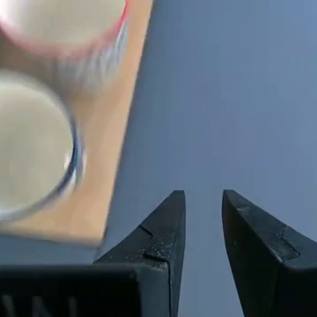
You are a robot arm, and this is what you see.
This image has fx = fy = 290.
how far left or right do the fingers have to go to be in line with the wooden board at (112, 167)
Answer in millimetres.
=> Approximately 78 millimetres to the left.
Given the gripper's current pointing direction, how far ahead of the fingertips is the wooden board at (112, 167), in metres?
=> Around 0.159 metres forward.
